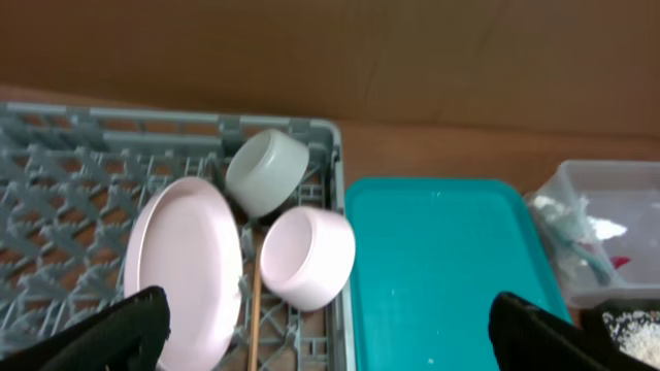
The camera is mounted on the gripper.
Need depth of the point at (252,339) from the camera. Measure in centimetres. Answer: The depth is 37.5 centimetres.
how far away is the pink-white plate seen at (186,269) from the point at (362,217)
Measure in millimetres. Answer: approx 261 millimetres
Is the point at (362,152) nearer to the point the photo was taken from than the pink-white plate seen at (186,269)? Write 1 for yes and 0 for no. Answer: 0
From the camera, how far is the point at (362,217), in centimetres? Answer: I'd estimate 50.6 centimetres.
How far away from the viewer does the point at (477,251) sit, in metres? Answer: 0.505 metres, roughly.
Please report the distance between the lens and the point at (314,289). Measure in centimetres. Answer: 33.8 centimetres from the camera.
